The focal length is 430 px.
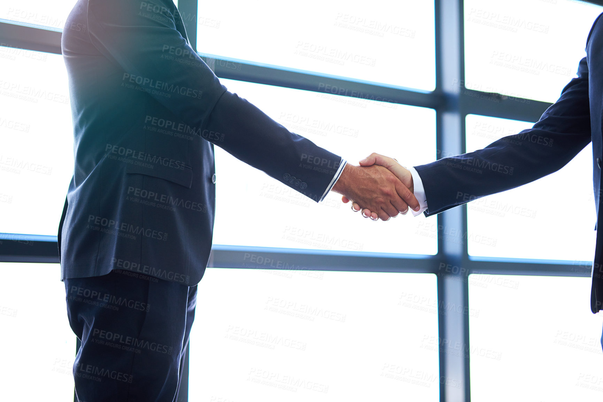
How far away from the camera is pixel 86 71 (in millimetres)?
1119

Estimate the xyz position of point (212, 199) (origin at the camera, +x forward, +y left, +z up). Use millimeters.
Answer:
(1183, 247, 5)

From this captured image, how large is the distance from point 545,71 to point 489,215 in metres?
1.00

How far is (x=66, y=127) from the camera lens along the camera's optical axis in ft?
5.48

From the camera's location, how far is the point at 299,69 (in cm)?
202

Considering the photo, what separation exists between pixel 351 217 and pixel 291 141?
35.2 inches

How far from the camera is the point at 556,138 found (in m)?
1.64

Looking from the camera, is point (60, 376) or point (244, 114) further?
point (60, 376)

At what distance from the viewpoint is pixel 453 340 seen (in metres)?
2.16

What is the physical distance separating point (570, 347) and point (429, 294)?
101cm

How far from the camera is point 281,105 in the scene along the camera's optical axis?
2.01 metres

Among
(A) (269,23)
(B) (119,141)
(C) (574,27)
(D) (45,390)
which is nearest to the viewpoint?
(B) (119,141)

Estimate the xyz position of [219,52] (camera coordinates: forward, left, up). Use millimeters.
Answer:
(1908, 365, 662)

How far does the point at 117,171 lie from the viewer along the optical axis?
1035 mm

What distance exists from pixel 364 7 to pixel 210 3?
0.80 meters

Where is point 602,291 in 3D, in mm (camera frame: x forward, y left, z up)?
(1133, -798, -239)

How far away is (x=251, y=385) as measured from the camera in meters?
1.87

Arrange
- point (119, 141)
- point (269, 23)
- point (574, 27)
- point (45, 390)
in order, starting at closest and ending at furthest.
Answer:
point (119, 141) → point (45, 390) → point (269, 23) → point (574, 27)

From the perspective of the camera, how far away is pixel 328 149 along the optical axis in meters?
2.10

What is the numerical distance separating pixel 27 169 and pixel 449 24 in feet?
6.98

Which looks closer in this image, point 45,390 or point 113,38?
point 113,38

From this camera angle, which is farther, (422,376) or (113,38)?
(422,376)

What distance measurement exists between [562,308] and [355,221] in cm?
142
